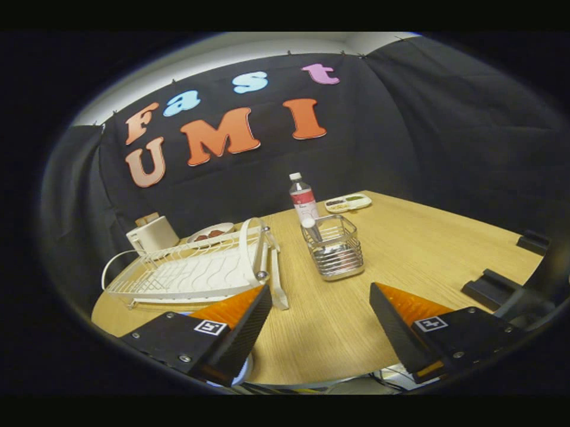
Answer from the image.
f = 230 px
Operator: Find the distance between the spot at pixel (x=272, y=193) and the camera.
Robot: Estimated at 86.3 centimetres.
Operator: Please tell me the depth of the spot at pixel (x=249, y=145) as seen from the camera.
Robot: About 81.9 centimetres from the camera.
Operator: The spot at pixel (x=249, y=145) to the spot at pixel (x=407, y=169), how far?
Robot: Around 66.5 centimetres.
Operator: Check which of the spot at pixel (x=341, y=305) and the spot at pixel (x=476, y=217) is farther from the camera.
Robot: The spot at pixel (x=476, y=217) is more distant.
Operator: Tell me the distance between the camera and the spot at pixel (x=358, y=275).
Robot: 31.8 centimetres.
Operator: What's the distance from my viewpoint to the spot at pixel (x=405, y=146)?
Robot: The camera is 84.9 centimetres from the spot at pixel (x=405, y=146).
